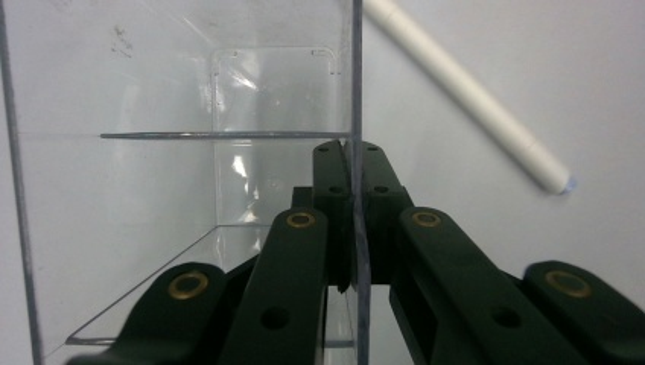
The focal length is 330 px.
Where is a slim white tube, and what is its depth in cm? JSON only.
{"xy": [540, 163], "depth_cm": 15.2}
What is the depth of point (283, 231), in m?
0.075
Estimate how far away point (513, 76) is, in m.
0.164
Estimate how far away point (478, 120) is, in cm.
16.1
